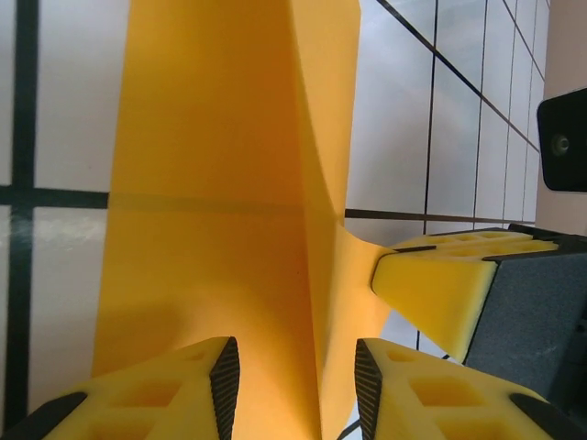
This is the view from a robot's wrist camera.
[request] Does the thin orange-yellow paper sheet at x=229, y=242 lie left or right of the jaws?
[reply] left
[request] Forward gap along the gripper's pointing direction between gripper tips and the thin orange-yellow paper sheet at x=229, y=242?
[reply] 0.03 m
